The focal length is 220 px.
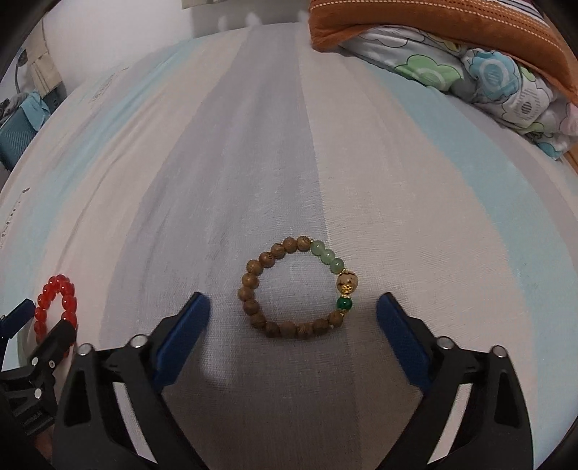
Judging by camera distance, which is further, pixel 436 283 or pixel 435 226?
pixel 435 226

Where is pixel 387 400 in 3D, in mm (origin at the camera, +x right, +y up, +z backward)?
(46, -81, -81)

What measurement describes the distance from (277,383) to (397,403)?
2.46 inches

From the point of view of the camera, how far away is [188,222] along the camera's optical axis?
140mm

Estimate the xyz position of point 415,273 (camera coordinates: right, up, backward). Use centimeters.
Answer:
(7.2, -2.2, -11.9)

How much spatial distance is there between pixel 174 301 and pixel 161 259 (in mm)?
32

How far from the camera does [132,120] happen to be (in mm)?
253

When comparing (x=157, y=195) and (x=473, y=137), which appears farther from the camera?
(x=473, y=137)

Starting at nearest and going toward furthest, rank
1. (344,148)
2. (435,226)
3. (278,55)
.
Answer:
(435,226) → (344,148) → (278,55)

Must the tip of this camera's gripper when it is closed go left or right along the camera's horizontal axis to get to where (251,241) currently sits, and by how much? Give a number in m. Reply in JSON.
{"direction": "left", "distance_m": 0.027}

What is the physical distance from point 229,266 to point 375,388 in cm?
10.3

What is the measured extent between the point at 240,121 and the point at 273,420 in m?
0.255

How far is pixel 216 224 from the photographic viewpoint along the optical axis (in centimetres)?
13.9

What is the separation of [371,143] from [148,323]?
0.744 ft

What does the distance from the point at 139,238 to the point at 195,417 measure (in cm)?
12.3

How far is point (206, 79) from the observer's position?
31.3cm

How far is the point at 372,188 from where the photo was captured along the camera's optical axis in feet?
0.512

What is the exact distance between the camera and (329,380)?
0.089m

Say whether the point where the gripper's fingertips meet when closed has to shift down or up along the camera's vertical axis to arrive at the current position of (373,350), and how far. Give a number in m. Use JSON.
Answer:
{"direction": "down", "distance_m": 0.020}

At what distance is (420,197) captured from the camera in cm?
15.2

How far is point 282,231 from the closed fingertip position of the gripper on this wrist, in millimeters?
41

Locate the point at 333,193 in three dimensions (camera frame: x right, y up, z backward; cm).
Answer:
(2.7, 3.0, -15.3)

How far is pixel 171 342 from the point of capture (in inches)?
2.64

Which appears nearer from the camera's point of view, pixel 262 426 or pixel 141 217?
pixel 262 426

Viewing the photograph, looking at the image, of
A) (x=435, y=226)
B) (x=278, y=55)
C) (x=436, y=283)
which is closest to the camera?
(x=436, y=283)

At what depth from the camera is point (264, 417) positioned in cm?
7.9

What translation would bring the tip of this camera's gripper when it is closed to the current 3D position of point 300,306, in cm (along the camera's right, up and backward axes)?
(0.2, 0.1, 1.9)
